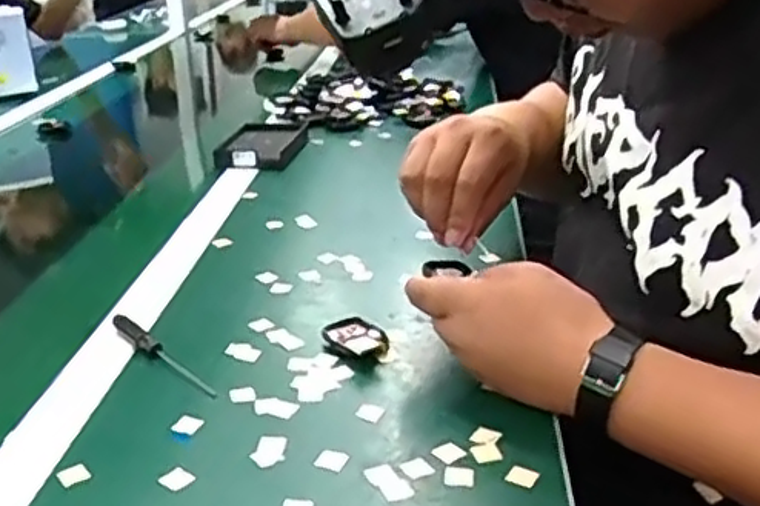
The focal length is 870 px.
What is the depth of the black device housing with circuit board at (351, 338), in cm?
64.2
